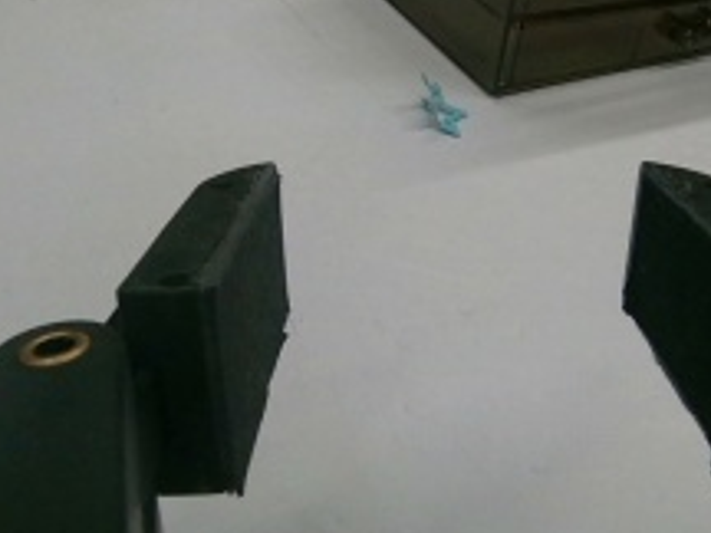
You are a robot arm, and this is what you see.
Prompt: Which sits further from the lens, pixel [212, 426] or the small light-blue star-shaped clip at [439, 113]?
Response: small light-blue star-shaped clip at [439, 113]

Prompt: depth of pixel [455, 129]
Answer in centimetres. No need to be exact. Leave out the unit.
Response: 32

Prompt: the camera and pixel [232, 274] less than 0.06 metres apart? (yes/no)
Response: no

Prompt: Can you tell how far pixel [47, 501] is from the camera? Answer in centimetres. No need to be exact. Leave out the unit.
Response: 6

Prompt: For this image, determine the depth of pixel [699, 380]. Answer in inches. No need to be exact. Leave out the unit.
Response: 4

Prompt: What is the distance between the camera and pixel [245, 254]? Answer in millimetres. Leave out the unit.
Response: 91

